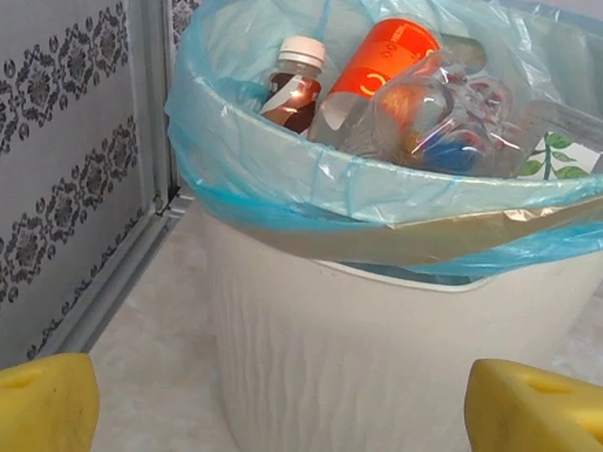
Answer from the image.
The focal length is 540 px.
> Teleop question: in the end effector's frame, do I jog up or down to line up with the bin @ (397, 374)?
Down.
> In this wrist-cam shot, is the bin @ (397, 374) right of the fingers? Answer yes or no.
Yes.
